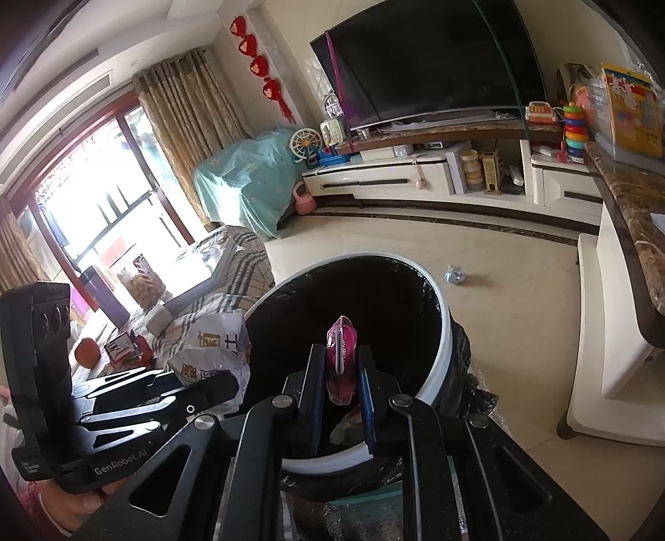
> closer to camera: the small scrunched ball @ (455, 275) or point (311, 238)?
the small scrunched ball @ (455, 275)
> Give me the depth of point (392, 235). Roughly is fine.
127 cm
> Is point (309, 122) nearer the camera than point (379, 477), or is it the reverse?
point (379, 477)
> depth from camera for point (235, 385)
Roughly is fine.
14 cm
